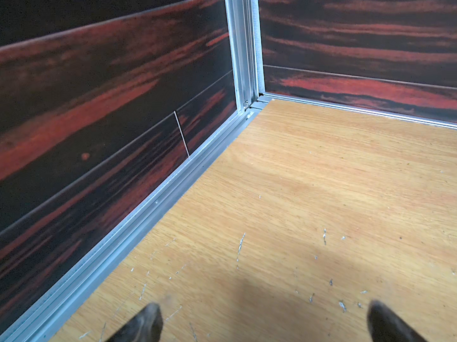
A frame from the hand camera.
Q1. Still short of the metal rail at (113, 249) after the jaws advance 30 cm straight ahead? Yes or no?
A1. no

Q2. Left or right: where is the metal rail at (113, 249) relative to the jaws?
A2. left

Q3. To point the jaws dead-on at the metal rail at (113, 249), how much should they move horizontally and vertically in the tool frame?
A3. left: 17.2 cm, then down: 8.4 cm

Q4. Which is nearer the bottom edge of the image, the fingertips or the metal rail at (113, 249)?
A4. the fingertips

